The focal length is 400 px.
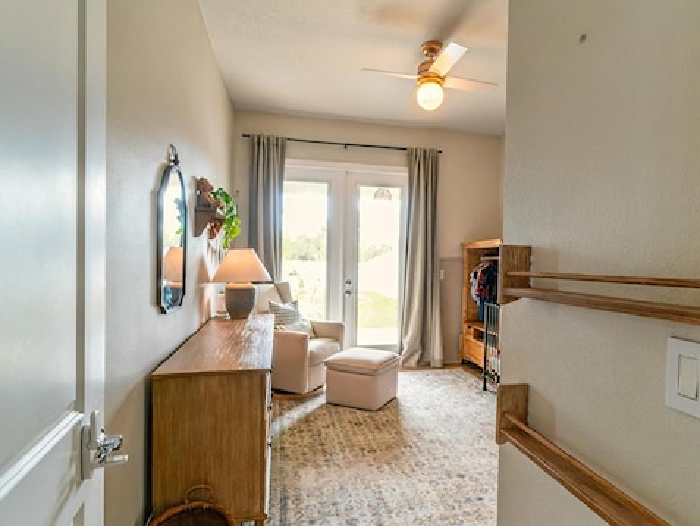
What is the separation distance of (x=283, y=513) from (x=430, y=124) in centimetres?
408

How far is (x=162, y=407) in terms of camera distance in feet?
5.37

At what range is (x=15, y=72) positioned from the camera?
1.82ft

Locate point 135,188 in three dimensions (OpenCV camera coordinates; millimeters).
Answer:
(-783, -274, 1543)

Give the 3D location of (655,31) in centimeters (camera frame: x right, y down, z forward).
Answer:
(56, -42, 68)

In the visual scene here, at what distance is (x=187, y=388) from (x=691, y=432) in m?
1.62

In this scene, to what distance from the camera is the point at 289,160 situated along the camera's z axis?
177 inches

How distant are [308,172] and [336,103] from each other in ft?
2.76

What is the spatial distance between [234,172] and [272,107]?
2.63 ft

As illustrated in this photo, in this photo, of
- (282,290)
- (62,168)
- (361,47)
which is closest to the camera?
(62,168)

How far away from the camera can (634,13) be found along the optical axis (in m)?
0.73

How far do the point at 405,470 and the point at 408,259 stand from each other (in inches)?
104

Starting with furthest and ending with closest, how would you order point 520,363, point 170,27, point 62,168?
point 170,27 > point 520,363 > point 62,168

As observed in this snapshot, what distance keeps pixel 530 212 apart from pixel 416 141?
391 cm

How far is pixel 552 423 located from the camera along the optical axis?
37.3 inches

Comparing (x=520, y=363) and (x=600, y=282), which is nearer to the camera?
(x=600, y=282)

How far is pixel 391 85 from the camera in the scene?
358cm

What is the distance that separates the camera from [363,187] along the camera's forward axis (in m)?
4.68

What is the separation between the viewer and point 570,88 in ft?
2.94

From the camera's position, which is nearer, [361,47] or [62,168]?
[62,168]

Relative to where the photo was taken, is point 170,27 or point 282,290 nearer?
point 170,27

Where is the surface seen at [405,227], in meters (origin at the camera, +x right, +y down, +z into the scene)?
(0.68, -0.43, 4.68)

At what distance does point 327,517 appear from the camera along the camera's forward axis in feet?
6.39
